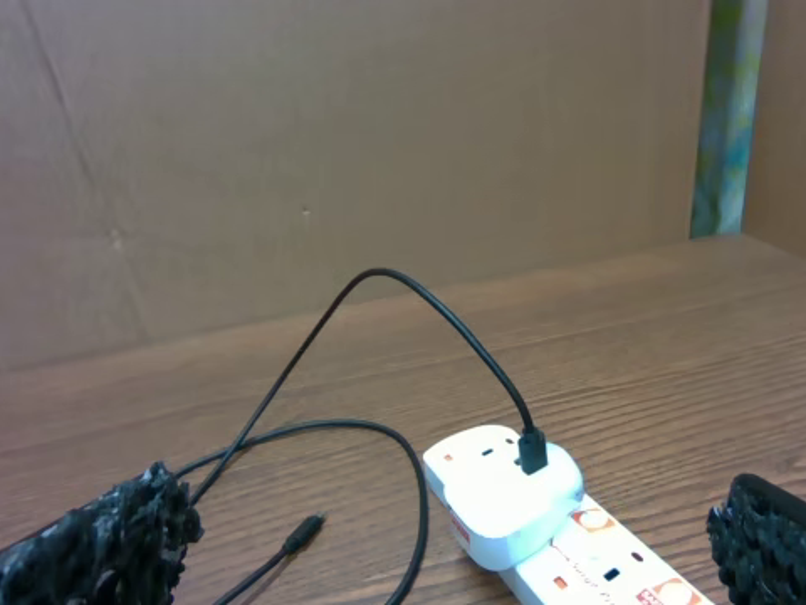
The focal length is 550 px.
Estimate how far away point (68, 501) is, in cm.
37.5
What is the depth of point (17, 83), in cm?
48.4
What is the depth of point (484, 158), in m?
0.61
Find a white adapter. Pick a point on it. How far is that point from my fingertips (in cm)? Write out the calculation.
Where the fingertips would meet: at (461, 500), depth ≈ 9.5 cm
White adapter: at (509, 506), depth ≈ 26.4 cm
Ahead = object depth − fingertip depth = 26.4 − 9.5 = 16.9 cm
Right of the fingertips ≈ 2.3 cm
Down from the fingertips ≈ 6.5 cm
Straight-line distance = √(ahead² + right² + down²) = √(16.9² + 2.3² + 6.5²) = 18.3 cm
